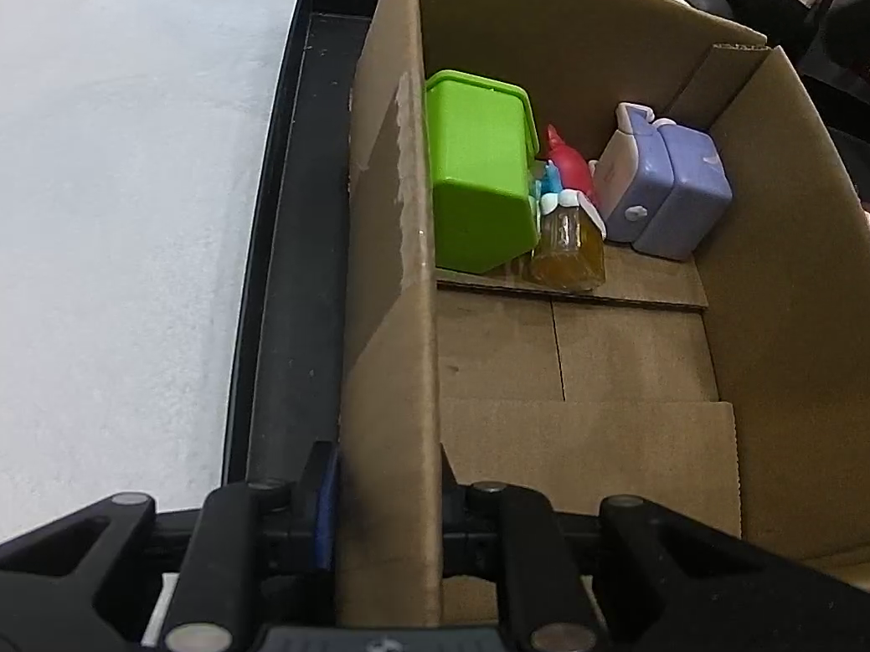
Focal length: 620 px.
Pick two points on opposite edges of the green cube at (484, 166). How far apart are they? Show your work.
True span ≈ 6.8 cm
Edges: (477, 76), (492, 269)
Span in pixels = √((492 - 477)² + (269 - 76)²) = 194 px
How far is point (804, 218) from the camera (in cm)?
18.2
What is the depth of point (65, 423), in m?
0.187
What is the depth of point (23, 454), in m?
0.179
